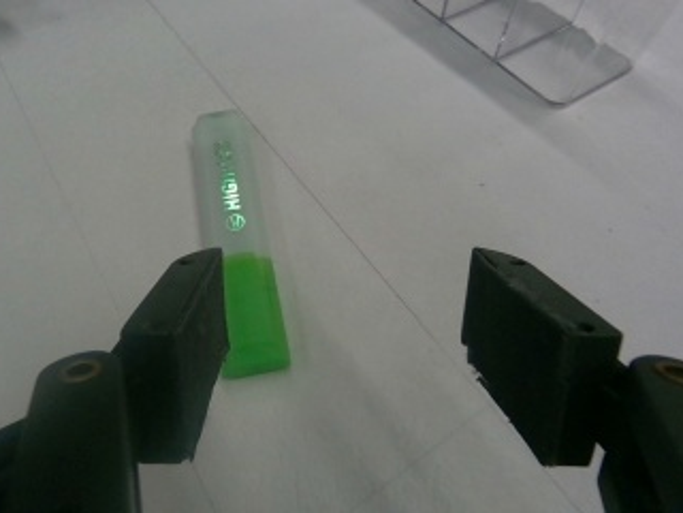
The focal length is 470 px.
[request] At what distance from the camera does the surface at (197, 462) appear in millimetres?
[reply] 147 mm
[request] For this image, determine the depth of the highlighter near (240, 287). (in millimetres)
[reply] 162 mm
[request] which is deeper the surface at (227, 447) or the surface at (417, 33)
[reply] the surface at (417, 33)
[request] What's the distance to the surface at (146, 39) from the camera position in millimetres?
[reply] 253 mm
[request] I'm trying to figure out if the surface at (609, 112) or the surface at (656, 221) is closer to the camera. Which?
[reply] the surface at (656, 221)
[request] Camera-to-surface at (626, 172) range in millimetres?
[reply] 213 mm
[request] What's the as-the-crow-flies distance from the surface at (626, 172) to the highlighter near (240, 287) in millimetres?
[reply] 175 mm
[request] I'm wondering how far the surface at (146, 39) is from the surface at (656, 221). (in millimetres)
[reply] 268 mm
